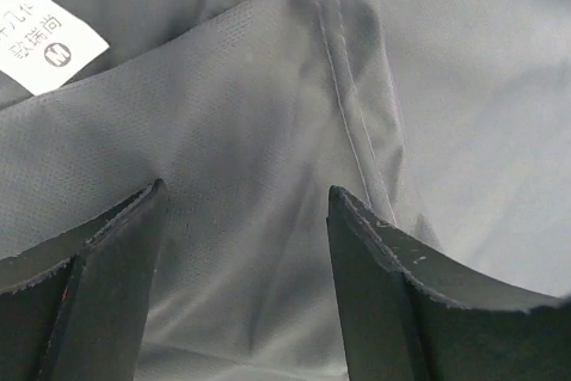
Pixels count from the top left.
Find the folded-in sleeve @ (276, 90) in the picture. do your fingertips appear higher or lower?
The fingertips are lower in the picture.

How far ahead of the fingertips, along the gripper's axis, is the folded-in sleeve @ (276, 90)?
Roughly 1.1 in ahead of the tips.

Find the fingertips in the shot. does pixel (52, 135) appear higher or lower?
Pixel (52, 135) is higher in the shot.

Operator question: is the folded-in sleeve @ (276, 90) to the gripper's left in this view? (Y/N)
N

